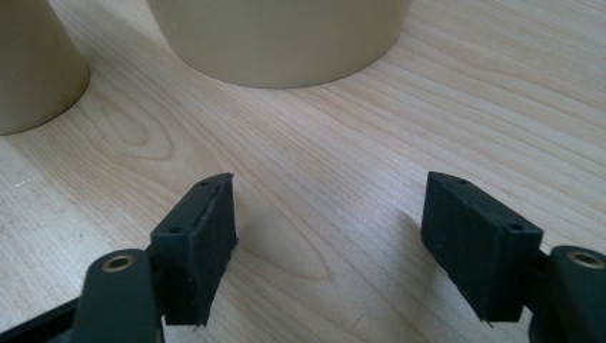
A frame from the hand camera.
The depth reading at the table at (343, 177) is 0.117 m.
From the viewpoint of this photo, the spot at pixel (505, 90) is 0.139 m away.
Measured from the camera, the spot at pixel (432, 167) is 0.119 m away.
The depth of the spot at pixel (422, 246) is 0.104 m.
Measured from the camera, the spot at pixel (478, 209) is 0.069 m away.
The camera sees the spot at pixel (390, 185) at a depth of 0.115 m.
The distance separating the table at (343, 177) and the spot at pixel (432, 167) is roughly 0.034 m.
